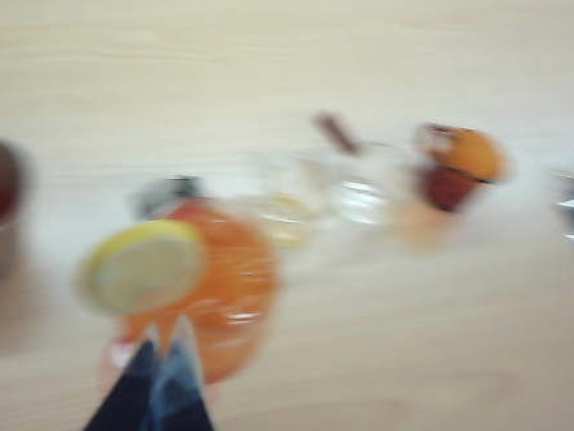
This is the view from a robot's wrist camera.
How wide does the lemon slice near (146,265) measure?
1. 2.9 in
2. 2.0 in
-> 2. 2.0 in
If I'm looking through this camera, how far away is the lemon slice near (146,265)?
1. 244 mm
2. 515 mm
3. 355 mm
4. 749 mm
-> 1. 244 mm
